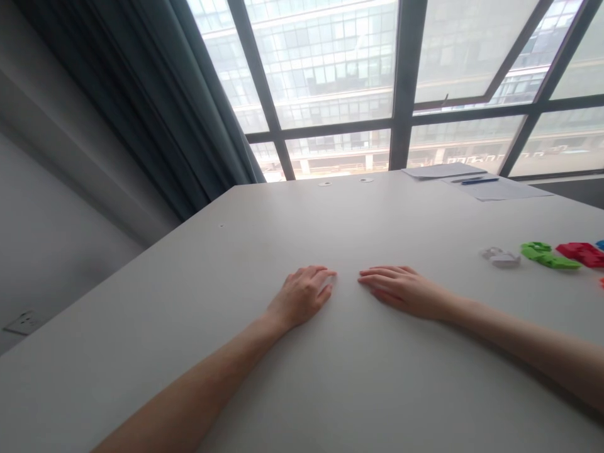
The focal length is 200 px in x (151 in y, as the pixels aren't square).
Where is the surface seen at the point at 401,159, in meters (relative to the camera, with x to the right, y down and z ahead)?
(0.691, -0.615, 1.276)

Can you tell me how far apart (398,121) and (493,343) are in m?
1.412

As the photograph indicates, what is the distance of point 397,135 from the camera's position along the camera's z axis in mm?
1165

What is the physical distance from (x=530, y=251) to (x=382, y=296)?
32.1 cm

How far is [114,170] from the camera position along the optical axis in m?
1.162

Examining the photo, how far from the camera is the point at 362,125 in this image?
1.215 m

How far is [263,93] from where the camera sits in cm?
113.3

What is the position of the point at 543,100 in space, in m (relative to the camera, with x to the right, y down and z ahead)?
(1.375, -0.956, 0.933)

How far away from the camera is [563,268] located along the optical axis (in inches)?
11.02

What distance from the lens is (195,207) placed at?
1.446 meters

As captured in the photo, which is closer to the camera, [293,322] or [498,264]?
[293,322]

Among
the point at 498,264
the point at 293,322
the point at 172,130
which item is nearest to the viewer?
the point at 293,322

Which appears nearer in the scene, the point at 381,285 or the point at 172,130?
the point at 381,285

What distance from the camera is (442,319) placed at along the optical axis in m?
0.243

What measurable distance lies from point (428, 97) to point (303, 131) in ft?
3.312

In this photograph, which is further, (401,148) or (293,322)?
(401,148)

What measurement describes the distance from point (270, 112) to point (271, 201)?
0.747 meters

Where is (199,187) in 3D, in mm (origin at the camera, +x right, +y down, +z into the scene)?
(-646, -334, 1371)

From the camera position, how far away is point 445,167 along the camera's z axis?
0.840m

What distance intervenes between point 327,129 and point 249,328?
141.6 centimetres

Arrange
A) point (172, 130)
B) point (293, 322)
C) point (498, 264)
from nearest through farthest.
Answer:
1. point (293, 322)
2. point (498, 264)
3. point (172, 130)

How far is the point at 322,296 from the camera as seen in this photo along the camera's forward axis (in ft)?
1.063

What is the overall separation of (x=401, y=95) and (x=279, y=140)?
79.0 cm
